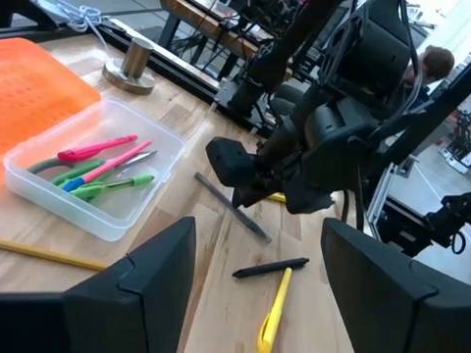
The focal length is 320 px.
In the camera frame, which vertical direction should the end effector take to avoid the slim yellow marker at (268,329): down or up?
up

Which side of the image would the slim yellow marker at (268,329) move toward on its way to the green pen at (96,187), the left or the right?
left

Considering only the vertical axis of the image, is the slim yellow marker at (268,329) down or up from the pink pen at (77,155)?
down

